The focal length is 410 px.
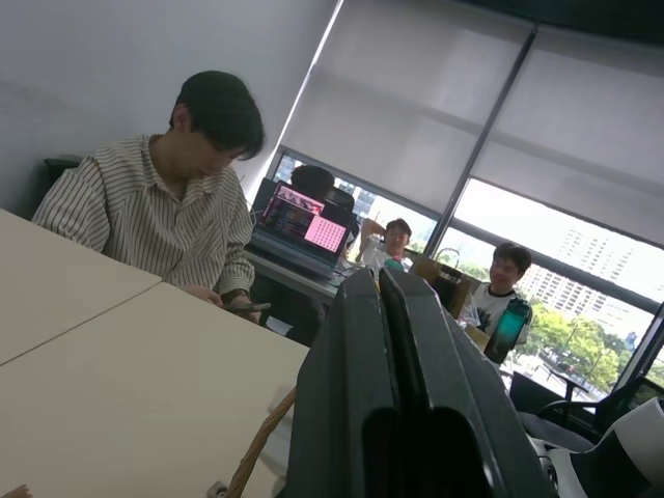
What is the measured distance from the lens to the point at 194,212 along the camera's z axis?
39.36 inches

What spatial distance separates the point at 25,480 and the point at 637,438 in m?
0.430

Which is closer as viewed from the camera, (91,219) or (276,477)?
(276,477)

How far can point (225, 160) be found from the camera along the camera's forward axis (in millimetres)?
930

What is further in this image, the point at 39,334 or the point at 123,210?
the point at 123,210

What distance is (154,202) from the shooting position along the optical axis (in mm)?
926

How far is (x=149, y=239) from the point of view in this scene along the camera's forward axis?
925 millimetres

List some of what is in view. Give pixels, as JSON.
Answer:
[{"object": "twisted cord handle", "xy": [260, 446]}]

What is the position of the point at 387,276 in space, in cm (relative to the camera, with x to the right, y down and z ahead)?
(1.2, 0.5, 8.6)

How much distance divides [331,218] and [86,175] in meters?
0.875

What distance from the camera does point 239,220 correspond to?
1.143m

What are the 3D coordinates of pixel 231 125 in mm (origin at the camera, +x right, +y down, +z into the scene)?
(-207, -272, 871)

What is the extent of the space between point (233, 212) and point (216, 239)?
0.104 m

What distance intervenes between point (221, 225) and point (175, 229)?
133 millimetres

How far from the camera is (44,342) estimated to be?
16.56 inches

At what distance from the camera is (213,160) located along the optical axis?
91.9cm

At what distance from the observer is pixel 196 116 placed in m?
0.870

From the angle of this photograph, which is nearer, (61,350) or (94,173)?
(61,350)
